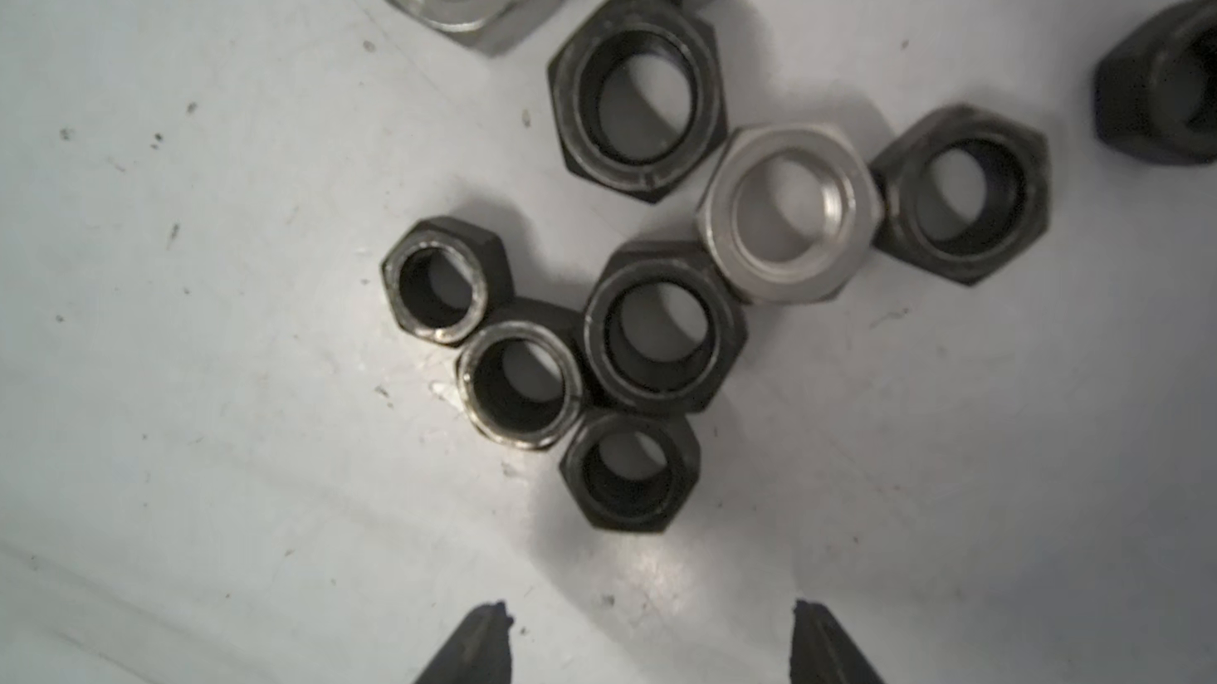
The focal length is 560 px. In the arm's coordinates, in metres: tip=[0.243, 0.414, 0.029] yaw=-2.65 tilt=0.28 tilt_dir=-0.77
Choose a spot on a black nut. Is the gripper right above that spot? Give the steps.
Black nut: pixel (1198, 76)
Where the gripper would land: (665, 597)
Gap right in the image ≈ 0.073 m
Gap up in the image ≈ 0.083 m
Image right, in the arm's axes = (cos(yaw), sin(yaw)) = (cos(-2.65), sin(-2.65)) = (-0.882, -0.472)
Image up, in the arm's axes = (-sin(yaw), cos(yaw)) = (0.472, -0.882)
Move = gap right * image right + gap up * image up = 0.073 * (-0.882, -0.472) + 0.083 * (0.472, -0.882) = (-0.025, -0.108) m
Target = tip + move = (0.243, 0.414) + (-0.025, -0.108) = (0.218, 0.306) m
Distance to move = sqrt((-0.025)^2 + (-0.108)^2) = 0.111 m
Lined up (within 0.02 m)? 0.111 >= 0.02, so no
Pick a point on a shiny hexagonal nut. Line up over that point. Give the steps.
Shiny hexagonal nut: pixel (955, 246)
Where the gripper would land: (665, 597)
Gap right in the image ≈ 0.041 m
Gap up in the image ≈ 0.062 m
Image right, in the arm's axes = (cos(yaw), sin(yaw)) = (cos(-2.65), sin(-2.65)) = (-0.882, -0.472)
Image up, in the arm's axes = (-sin(yaw), cos(yaw)) = (0.472, -0.882)
Move = gap right * image right + gap up * image up = 0.041 * (-0.882, -0.472) + 0.062 * (0.472, -0.882) = (-0.007, -0.074) m
Target = tip + move = (0.243, 0.414) + (-0.007, -0.074) = (0.236, 0.340) m
Distance to move = sqrt((-0.007)^2 + (-0.074)^2) = 0.074 m
Lined up before the move (within 0.02 m)? 0.074 >= 0.02, so no
